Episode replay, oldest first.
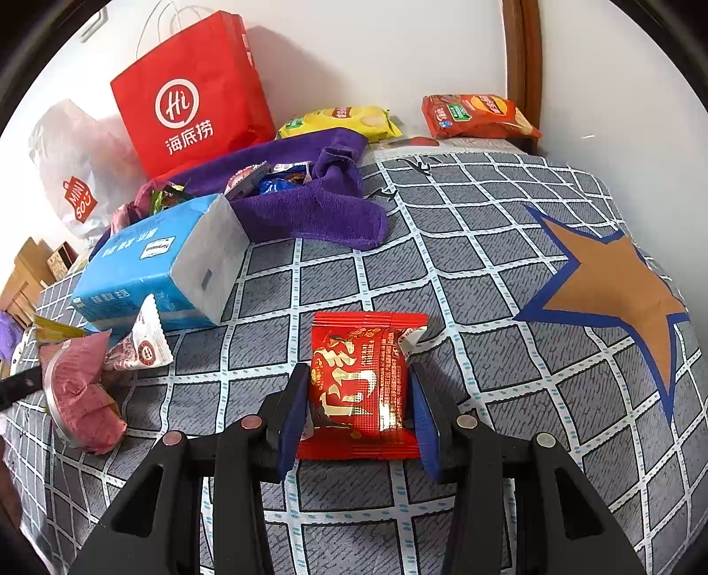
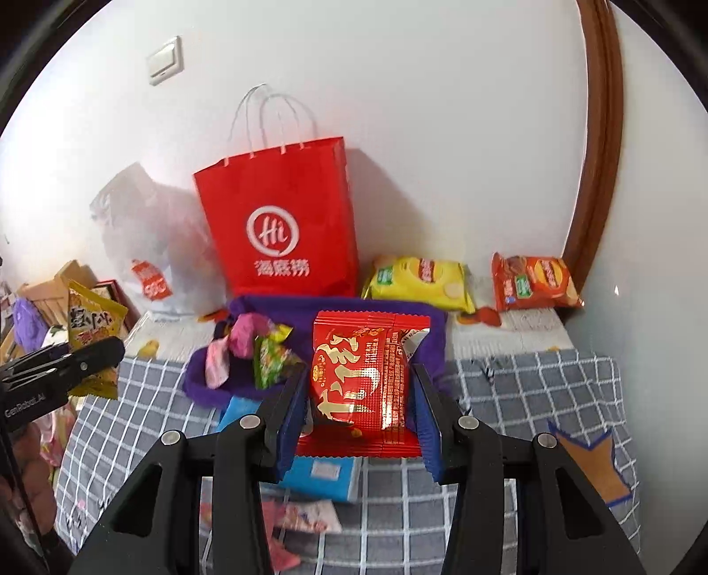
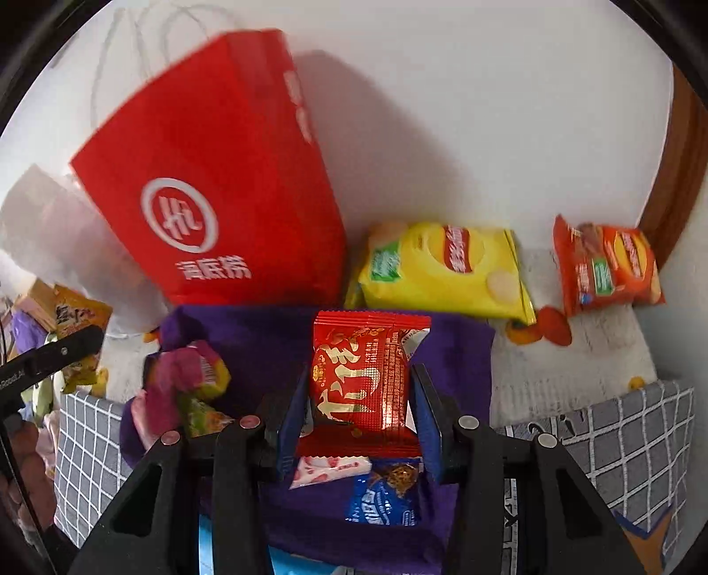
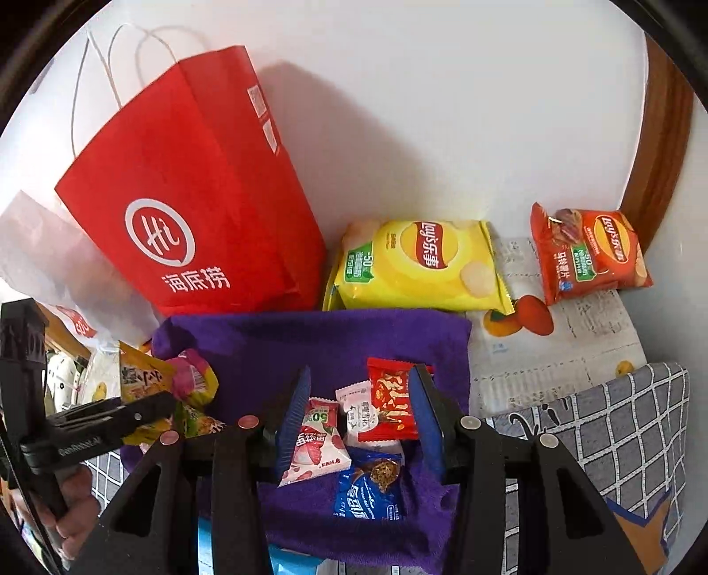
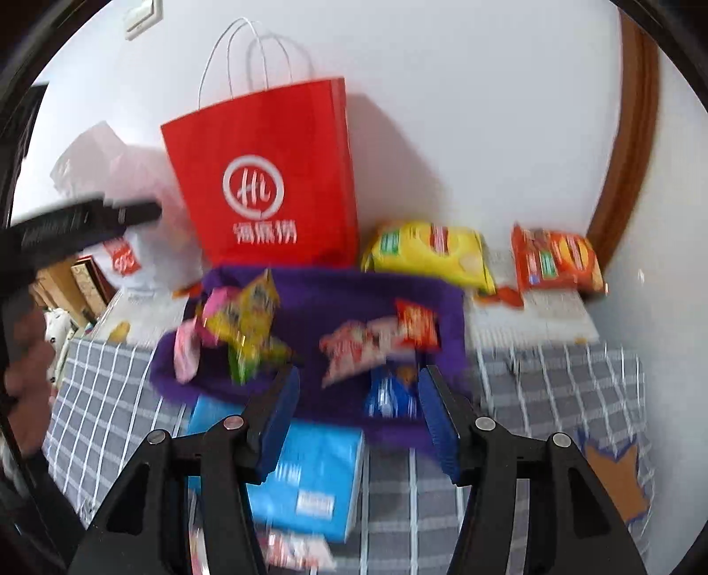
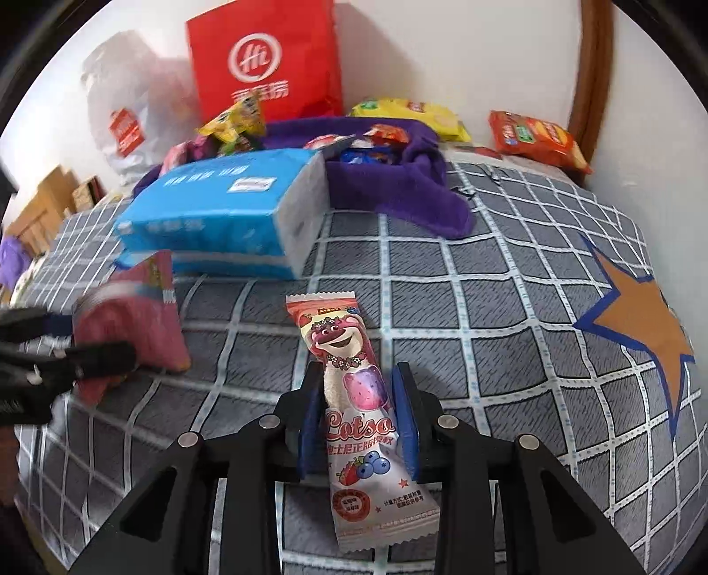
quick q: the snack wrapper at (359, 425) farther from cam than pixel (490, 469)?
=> Yes.
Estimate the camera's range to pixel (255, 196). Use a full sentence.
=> The distance from the camera to pixel (255, 196) is 0.127 metres.
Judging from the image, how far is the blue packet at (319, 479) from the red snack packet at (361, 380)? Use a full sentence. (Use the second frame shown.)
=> In the real scene, the blue packet at (319, 479) and the red snack packet at (361, 380) are separated by 0.169 metres, point to point.
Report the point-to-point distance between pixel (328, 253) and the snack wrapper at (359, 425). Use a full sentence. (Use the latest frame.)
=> A string stretched from pixel (328, 253) to the snack wrapper at (359, 425) would measure 0.116 metres.
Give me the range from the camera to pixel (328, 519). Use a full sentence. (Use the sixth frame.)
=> The camera depth at pixel (328, 519) is 0.078 metres.
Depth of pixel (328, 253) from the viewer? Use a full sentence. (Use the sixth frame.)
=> From the look of it, pixel (328, 253) is 0.177 metres from the camera.
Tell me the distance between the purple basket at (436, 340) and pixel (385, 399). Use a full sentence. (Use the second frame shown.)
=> In the real scene, the purple basket at (436, 340) and pixel (385, 399) are separated by 0.277 metres, point to point.
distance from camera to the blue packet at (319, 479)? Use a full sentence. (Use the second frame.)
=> From the lens, the blue packet at (319, 479) is about 0.202 metres away.
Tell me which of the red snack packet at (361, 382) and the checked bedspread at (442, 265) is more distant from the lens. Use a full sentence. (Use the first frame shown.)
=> Ranking the red snack packet at (361, 382) and the checked bedspread at (442, 265) by depth, the farther comes out as the checked bedspread.
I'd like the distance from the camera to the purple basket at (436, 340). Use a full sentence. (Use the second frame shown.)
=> Looking through the camera, the purple basket at (436, 340) is about 0.356 metres away.
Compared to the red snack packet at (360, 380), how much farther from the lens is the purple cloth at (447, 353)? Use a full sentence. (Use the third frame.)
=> Seen from the camera, the purple cloth at (447, 353) lies further off than the red snack packet at (360, 380) by about 0.110 metres.
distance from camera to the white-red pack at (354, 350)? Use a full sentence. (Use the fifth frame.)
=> Seen from the camera, the white-red pack at (354, 350) lies at a depth of 0.263 metres.
